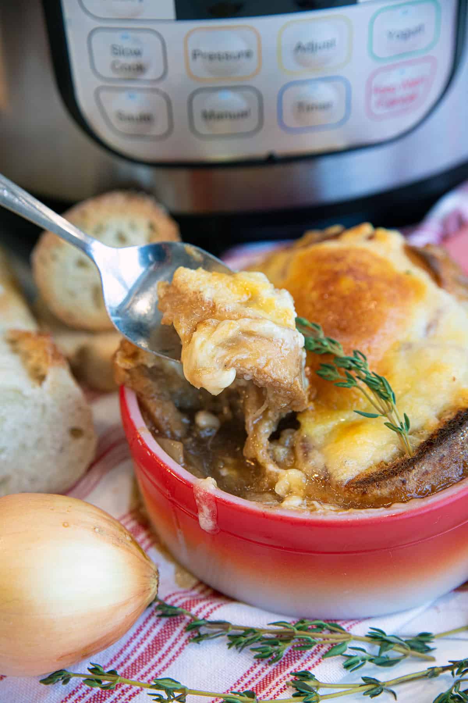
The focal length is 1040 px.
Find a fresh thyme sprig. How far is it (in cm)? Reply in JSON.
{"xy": [304, 638], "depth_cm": 32.8}
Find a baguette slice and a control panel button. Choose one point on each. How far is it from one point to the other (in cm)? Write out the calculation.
Baguette slice: pixel (78, 270), depth ≈ 42.4 cm
Control panel button: pixel (222, 52), depth ≈ 39.6 cm
Offset across the image ≈ 9.9 cm
Depth offset = 42.4 - 39.6 = 2.8 cm
Distance = sqrt(offset across the image^2 + depth offset^2) = sqrt(9.9^2 + 2.8^2) = 10.3 cm
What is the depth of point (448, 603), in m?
0.35
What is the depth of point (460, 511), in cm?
32.1
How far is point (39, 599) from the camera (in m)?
0.31
